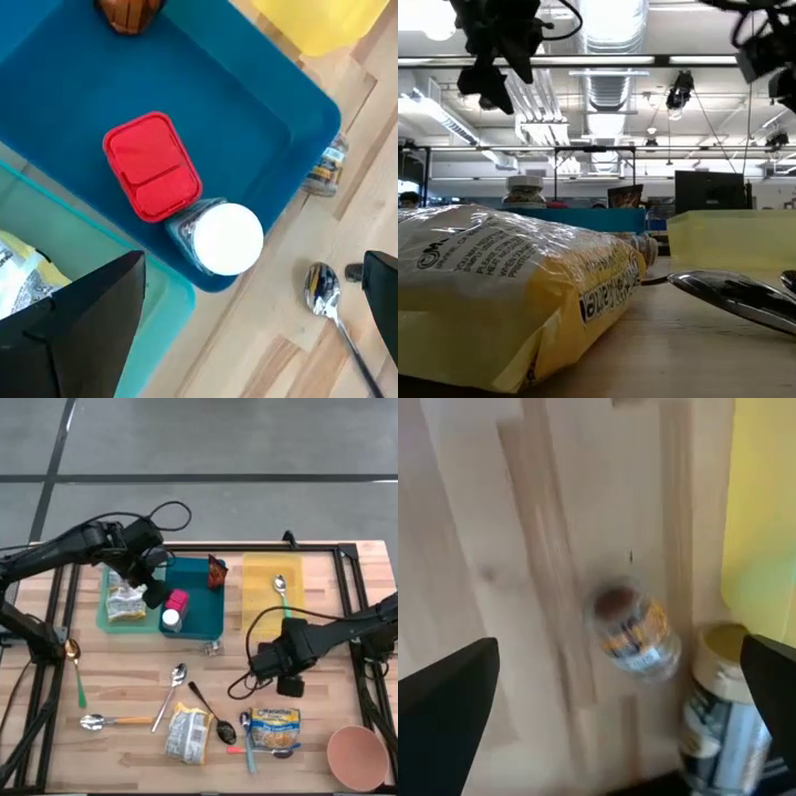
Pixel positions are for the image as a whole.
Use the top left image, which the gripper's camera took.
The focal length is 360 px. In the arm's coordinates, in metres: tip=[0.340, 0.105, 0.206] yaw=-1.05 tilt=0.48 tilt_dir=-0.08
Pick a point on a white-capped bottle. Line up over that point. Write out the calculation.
White-capped bottle: pixel (221, 237)
Where the gripper would land: (188, 240)
Error right in the image: about 0.019 m
Error up in the image: about 0.002 m
Image right, in the arm's axes = (cos(yaw), sin(yaw)) = (cos(-1.05), sin(-1.05)) = (0.498, -0.867)
Image up, in the arm's axes = (-sin(yaw), cos(yaw)) = (0.867, 0.498)
Move = error right * image right + error up * image up = 0.019 * (0.498, -0.867) + 0.002 * (0.867, 0.498) = (0.011, -0.015) m
Target = tip + move = (0.340, 0.105) + (0.011, -0.015) = (0.351, 0.090) m
Distance to move = sqrt(0.011^2 + (-0.015)^2) = 0.019 m
Lined up before moving (within 0.02 m)? 0.019 < 0.02, so yes
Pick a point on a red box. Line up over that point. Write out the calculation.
Red box: pixel (151, 166)
Where the gripper would land: (188, 240)
Error right in the image: about -0.021 m
Error up in the image: about 0.048 m
Image right, in the arm's axes = (cos(yaw), sin(yaw)) = (cos(-1.05), sin(-1.05)) = (0.498, -0.867)
Image up, in the arm's axes = (-sin(yaw), cos(yaw)) = (0.867, 0.498)
Move = error right * image right + error up * image up = -0.021 * (0.498, -0.867) + 0.048 * (0.867, 0.498) = (0.031, 0.042) m
Target = tip + move = (0.340, 0.105) + (0.031, 0.042) = (0.371, 0.147) m
Distance to move = sqrt(0.031^2 + 0.042^2) = 0.052 m
Lined up before moving (within 0.02 m)? 0.052 >= 0.02, so no
